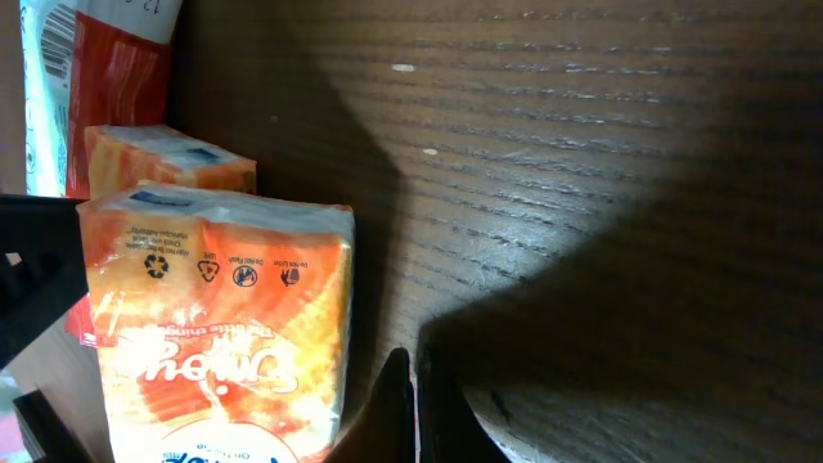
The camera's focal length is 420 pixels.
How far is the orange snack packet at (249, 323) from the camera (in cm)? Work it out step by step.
Actual size: about 5.0 cm
Edge pixels: (94, 323), (347, 323)
Size in pixels = 347 - 94 = 253 px
Depth = focal length * actual size / size in pixels = 420 * 5.0 / 253 = 8.3 cm
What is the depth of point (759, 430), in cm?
6.2
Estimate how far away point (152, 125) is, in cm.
14.1
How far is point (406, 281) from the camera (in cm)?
9.7
